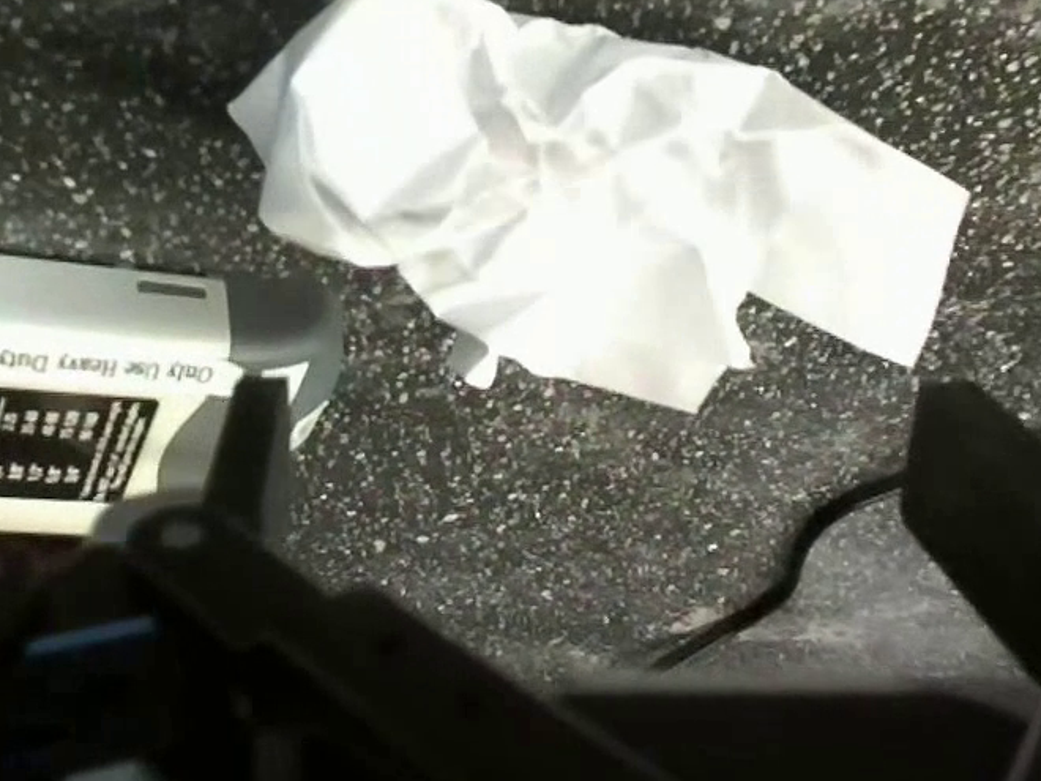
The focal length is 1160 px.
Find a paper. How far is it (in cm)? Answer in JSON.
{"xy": [600, 182], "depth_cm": 20.9}
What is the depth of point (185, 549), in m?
0.104
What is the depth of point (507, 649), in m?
0.453
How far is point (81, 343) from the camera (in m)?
0.239
